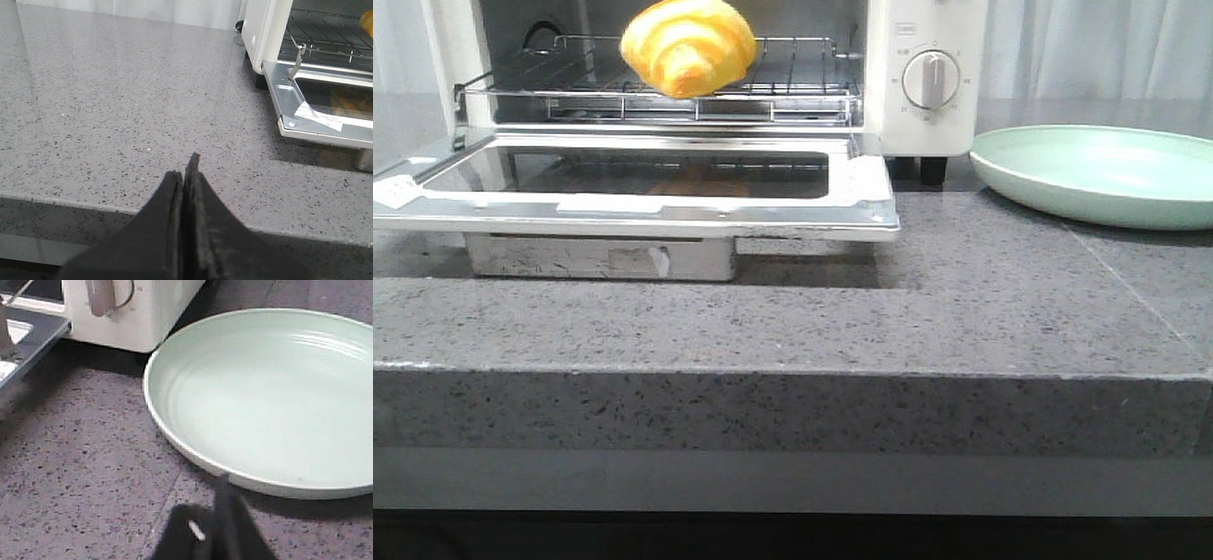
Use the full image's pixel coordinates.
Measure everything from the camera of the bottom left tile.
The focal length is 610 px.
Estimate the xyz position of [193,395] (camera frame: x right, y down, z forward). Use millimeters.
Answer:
(5, -17, 418)

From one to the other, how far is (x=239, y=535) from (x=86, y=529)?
0.804ft

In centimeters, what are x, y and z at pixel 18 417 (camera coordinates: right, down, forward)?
(-11.1, -0.2, 40.6)

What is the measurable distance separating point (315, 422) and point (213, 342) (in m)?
0.10

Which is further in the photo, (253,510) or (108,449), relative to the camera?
(108,449)

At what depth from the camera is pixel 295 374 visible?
44.0cm

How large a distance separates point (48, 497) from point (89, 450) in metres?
0.04

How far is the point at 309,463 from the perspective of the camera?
367 mm

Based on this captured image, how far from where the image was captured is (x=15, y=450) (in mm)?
379

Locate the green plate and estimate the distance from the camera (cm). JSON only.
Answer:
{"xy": [301, 404], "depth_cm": 41.3}

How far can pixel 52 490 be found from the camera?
1.162 ft

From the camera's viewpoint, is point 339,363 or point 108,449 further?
point 339,363

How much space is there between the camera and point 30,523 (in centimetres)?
33.4

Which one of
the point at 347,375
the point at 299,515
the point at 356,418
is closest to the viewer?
the point at 299,515

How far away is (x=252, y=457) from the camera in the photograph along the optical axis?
37.0 cm

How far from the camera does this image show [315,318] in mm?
465

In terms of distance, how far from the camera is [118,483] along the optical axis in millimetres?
358

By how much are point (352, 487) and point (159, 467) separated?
0.376ft
